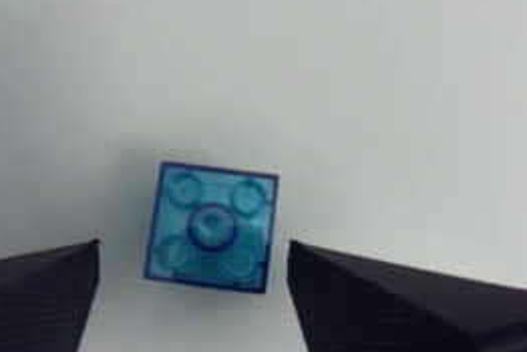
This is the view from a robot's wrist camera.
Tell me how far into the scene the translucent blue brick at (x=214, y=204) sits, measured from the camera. 114 mm
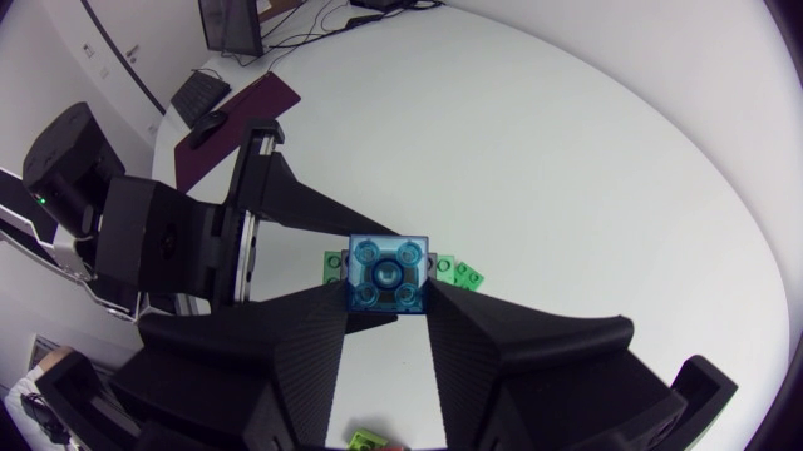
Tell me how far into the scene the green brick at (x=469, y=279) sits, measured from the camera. 281 mm
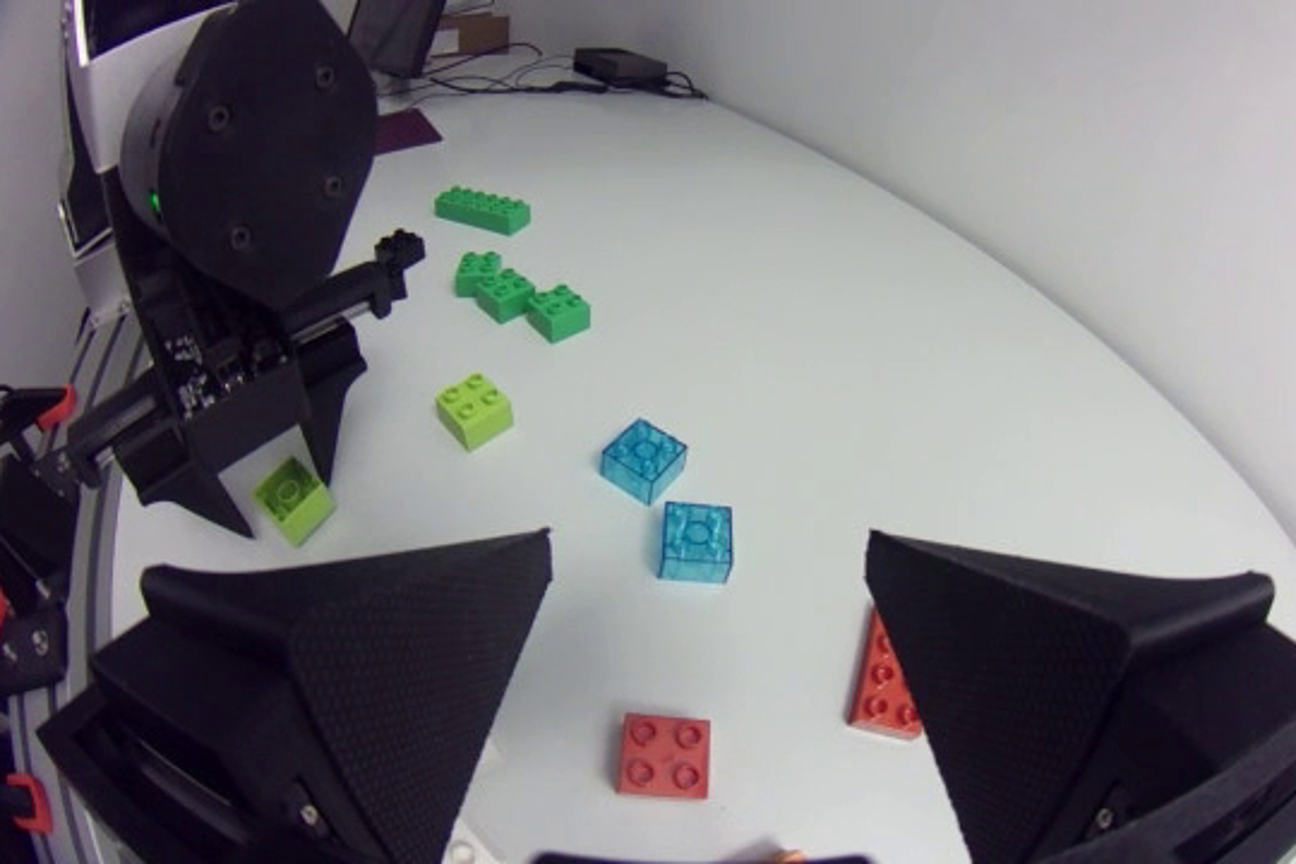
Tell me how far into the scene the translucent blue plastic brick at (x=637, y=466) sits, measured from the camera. 261 mm
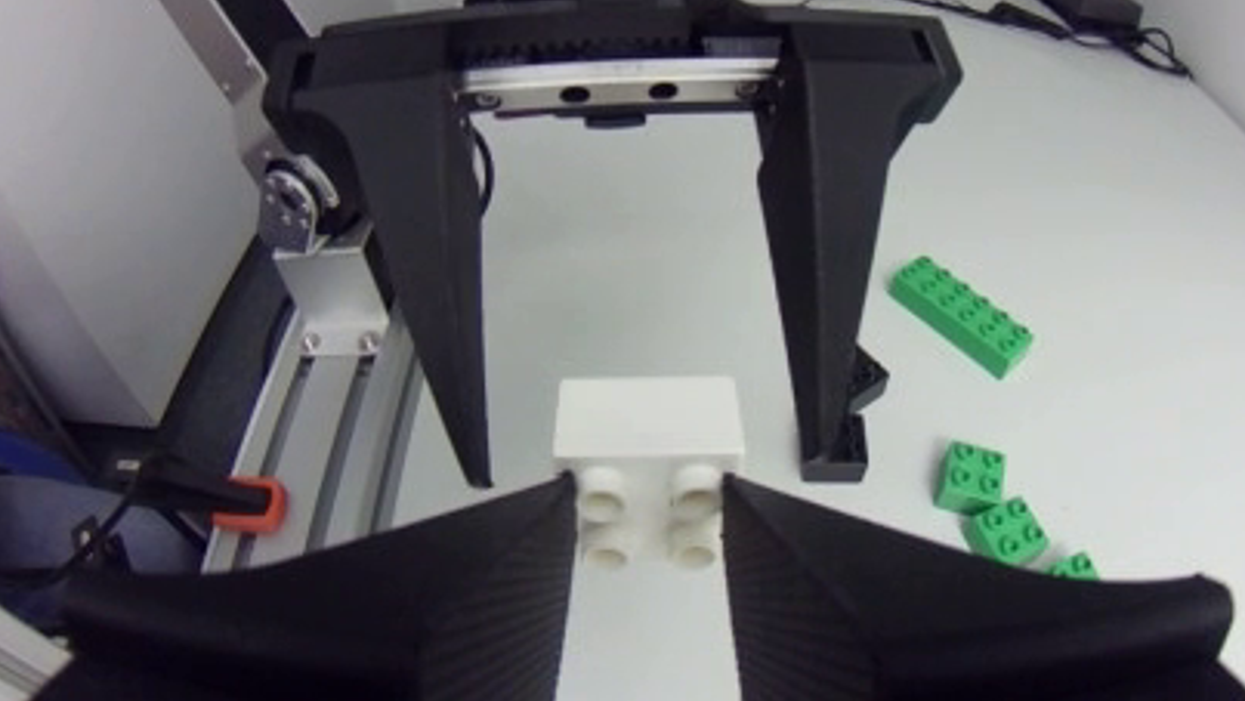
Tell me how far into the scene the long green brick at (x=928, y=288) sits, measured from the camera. 417 mm
